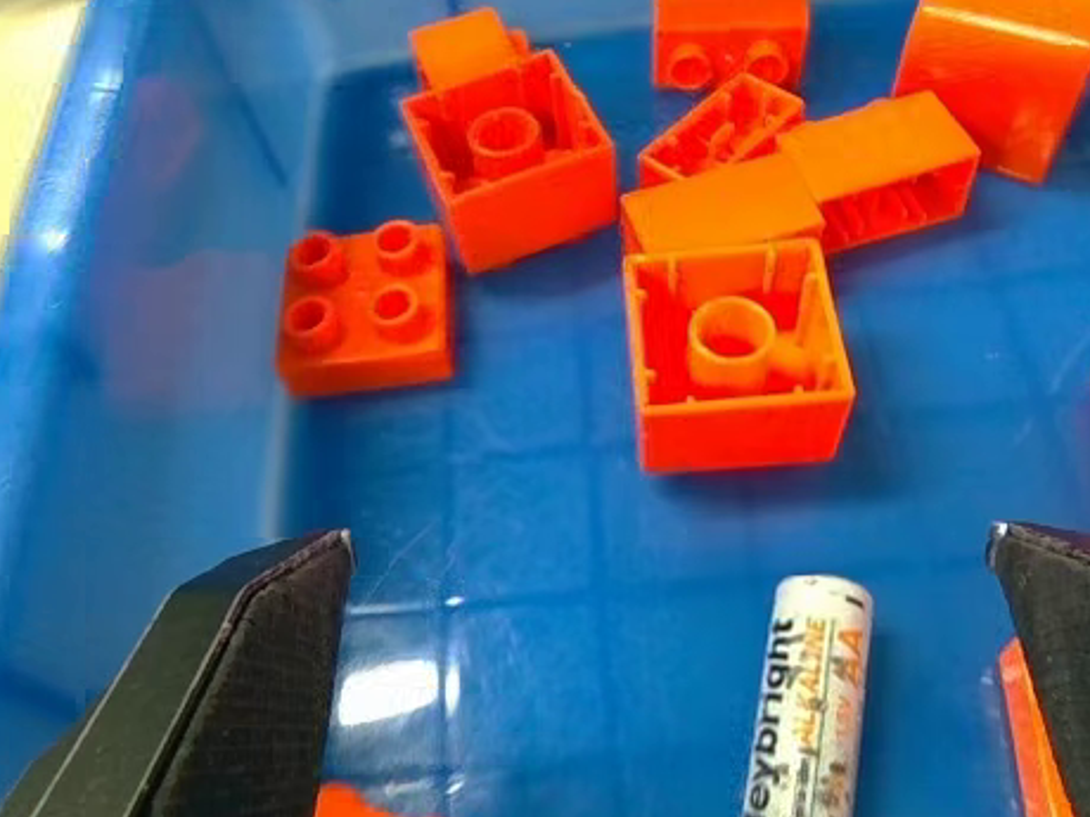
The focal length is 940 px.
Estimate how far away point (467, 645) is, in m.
0.15
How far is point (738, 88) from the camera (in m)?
0.18
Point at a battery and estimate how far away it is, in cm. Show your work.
Position in the image: (802, 777)
Edges: (753, 756), (857, 766)
Apparent size = √((857 - 753)² + (766 - 756)²) = 104 px
Real size ≈ 1.3 cm
Distance from the camera = focal length · real size / apparent size = 940 · 1.3 / 104 = 11.8 cm
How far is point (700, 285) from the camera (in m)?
0.16
